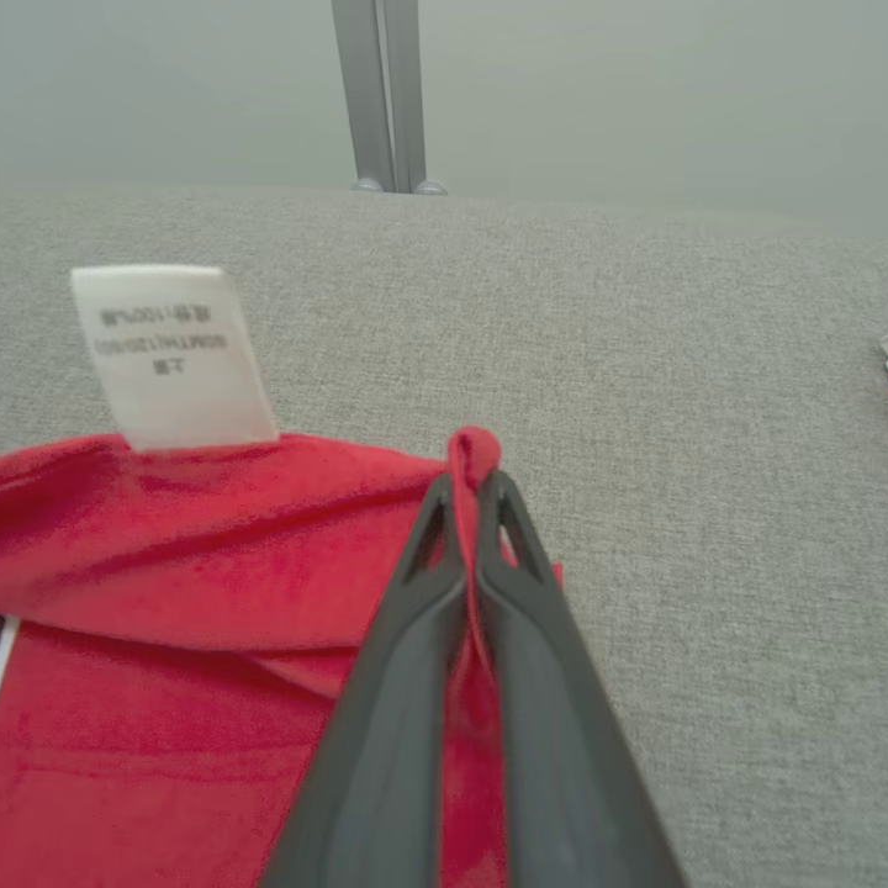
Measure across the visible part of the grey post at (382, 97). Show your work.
Actual size ~ 7.8 cm
Opposite edges: (345, 102), (422, 92)
Size in pixels = sqrt((422 - 345)**2 + (102 - 92)**2) = 78 px
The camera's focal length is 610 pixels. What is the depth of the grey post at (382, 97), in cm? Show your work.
Distance = focal length * actual size / size in pixels = 610 * 7.8 / 78 = 61.0 cm
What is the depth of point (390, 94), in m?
0.585
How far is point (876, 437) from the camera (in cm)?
20.7
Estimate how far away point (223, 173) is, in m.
0.674
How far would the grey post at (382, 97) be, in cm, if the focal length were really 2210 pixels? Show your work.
Distance = focal length * actual size / size in pixels = 2210 * 7.8 / 78 = 221.0 cm
